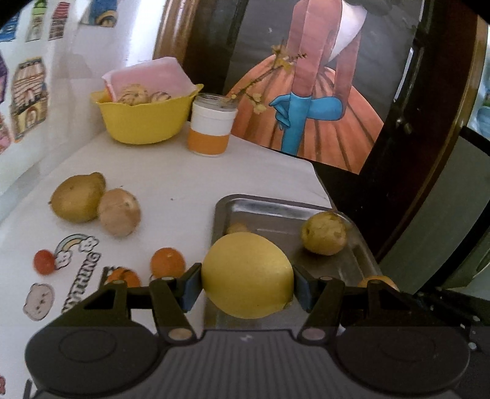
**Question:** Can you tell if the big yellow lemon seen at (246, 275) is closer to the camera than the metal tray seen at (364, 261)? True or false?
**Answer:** true

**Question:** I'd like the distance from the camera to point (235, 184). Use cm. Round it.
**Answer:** roughly 36 cm

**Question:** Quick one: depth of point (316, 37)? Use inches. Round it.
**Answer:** roughly 21 in

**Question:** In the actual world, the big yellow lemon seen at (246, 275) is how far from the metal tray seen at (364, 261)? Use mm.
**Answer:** roughly 212 mm

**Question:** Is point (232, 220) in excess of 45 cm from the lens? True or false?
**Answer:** false

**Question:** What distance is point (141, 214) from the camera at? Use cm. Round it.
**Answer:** roughly 26 cm

